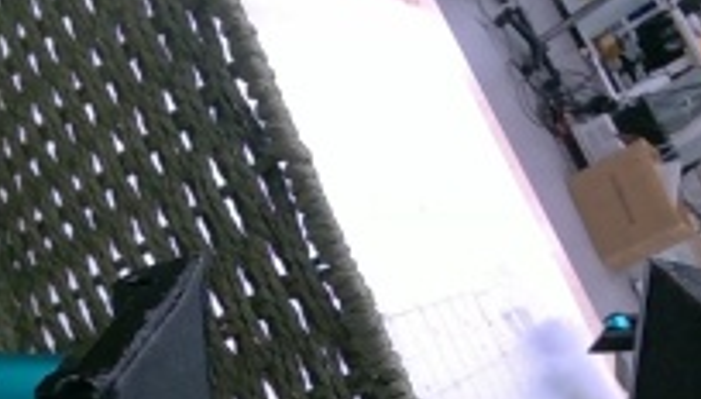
What's the z-distance of the point at 310,108 from the camera?
A: 24.0 centimeters
B: 45.3 centimeters
Answer: B
How far from the camera would you say the point at 524,194 is?
A: 71.8 centimeters
B: 40.3 centimeters
C: 127.7 centimeters
D: 227.1 centimeters
Answer: A
Can you tell if the point at 493,249 is closer to the camera than the point at 5,256?
A: No
B: Yes
Answer: A
Find the depth of the point at 448,328.
A: 45.0 centimeters
B: 202.7 centimeters
C: 95.5 centimeters
D: 21.2 centimeters
Answer: A
What distance separates the point at 273,80 from the camera?
A: 52.3 centimeters
B: 90.1 centimeters
C: 30.4 centimeters
D: 17.7 centimeters
Answer: D
What distance is there between the point at 273,80 and the point at 524,194?
A: 111.7 centimeters
B: 218.2 centimeters
C: 57.2 centimeters
Answer: C
